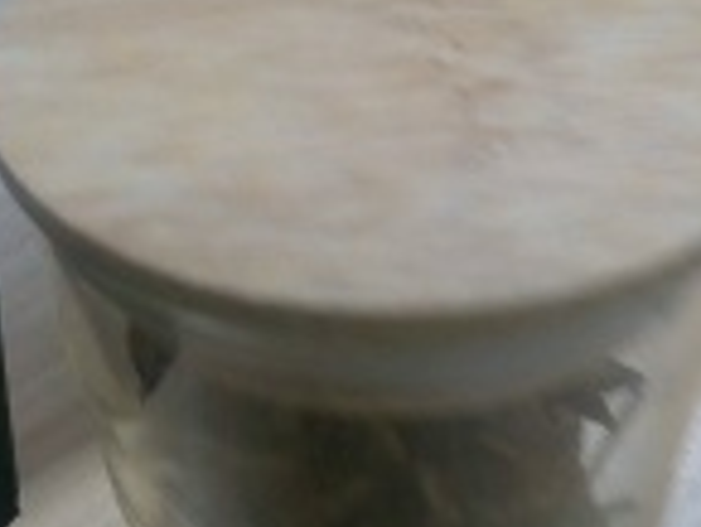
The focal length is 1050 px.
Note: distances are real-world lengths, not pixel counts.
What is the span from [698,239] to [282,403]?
31mm

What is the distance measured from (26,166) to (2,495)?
0.112 ft

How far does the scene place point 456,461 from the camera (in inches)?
3.13

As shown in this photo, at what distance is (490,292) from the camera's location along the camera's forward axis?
65mm

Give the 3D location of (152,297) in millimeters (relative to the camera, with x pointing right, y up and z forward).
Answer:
(-13, -2, 71)

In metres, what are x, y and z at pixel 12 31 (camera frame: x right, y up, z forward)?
(-0.028, 0.019, 0.088)

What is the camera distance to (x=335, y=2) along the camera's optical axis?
9.0 centimetres

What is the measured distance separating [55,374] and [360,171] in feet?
0.369

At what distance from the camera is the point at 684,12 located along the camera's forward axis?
8.7 centimetres

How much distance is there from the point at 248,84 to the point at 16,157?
1.8cm

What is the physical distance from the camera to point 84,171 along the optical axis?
0.074 m

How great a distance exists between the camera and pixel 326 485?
0.270 feet

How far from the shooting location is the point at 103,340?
0.273ft

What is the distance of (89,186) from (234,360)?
0.62 inches

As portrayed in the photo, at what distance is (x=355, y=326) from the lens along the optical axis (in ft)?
0.216

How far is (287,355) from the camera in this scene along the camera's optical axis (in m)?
0.071

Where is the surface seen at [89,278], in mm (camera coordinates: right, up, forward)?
(-19, -1, 75)
